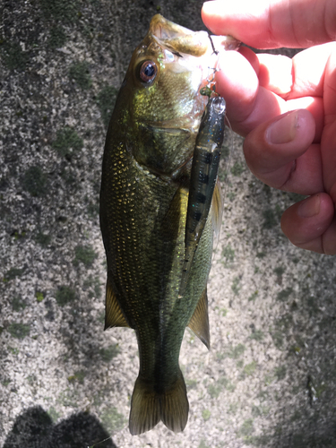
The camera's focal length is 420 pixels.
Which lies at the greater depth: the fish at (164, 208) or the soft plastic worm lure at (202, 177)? the fish
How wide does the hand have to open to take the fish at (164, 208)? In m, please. 0.054 meters
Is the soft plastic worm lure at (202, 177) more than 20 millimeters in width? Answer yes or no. No
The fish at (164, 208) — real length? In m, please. Roughly 0.188 meters.
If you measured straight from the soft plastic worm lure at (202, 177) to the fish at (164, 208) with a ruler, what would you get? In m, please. Straight line: 0.031 meters.
